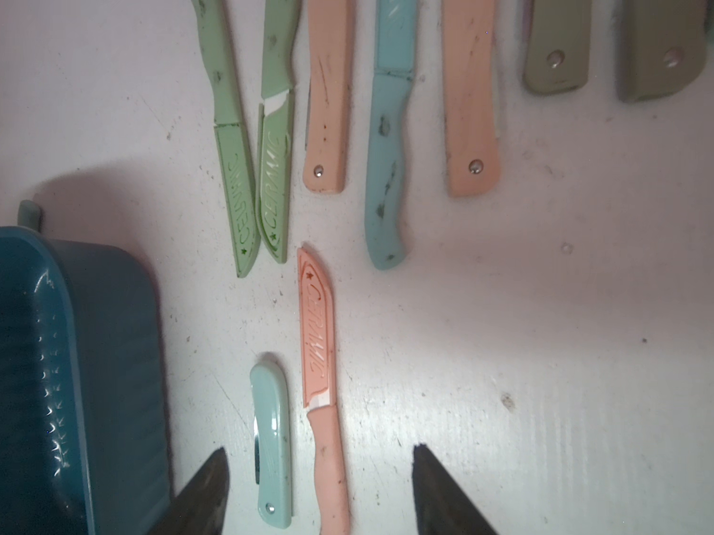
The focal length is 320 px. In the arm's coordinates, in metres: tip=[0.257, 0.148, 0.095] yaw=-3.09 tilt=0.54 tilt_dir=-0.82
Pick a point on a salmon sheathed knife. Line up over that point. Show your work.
Salmon sheathed knife: pixel (320, 345)
Where the gripper would land: (386, 373)
Offset right in the picture ≈ -0.037 m
Offset up in the picture ≈ 0.012 m
Picture right, in the arm's axes = (cos(yaw), sin(yaw)) = (cos(-3.09), sin(-3.09)) = (-0.999, -0.052)
Picture up, in the arm's axes = (-sin(yaw), cos(yaw)) = (0.052, -0.999)
Move = offset right × picture right + offset up × picture up = -0.037 × (-0.999, -0.052) + 0.012 × (0.052, -0.999) = (0.038, -0.010) m
Goal = tip + move = (0.257, 0.148) + (0.038, -0.010) = (0.295, 0.138) m
Length of the move = √(0.038² + (-0.010)²) = 0.039 m
Already lined up (within 0.02 m)? 0.039 ≥ 0.02, so no
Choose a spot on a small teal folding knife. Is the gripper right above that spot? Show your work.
Small teal folding knife: pixel (273, 443)
Where the gripper would land: (386, 373)
Offset right in the picture ≈ -0.068 m
Offset up in the picture ≈ -0.048 m
Picture right, in the arm's axes = (cos(yaw), sin(yaw)) = (cos(-3.09), sin(-3.09)) = (-0.999, -0.052)
Picture up, in the arm's axes = (-sin(yaw), cos(yaw)) = (0.052, -0.999)
Move = offset right × picture right + offset up × picture up = -0.068 × (-0.999, -0.052) + (-0.048) × (0.052, -0.999) = (0.065, 0.051) m
Goal = tip + move = (0.257, 0.148) + (0.065, 0.051) = (0.322, 0.199) m
Length of the move = √(0.065² + 0.051²) = 0.083 m
Lined up (within 0.02 m)? 0.083 ≥ 0.02, so no
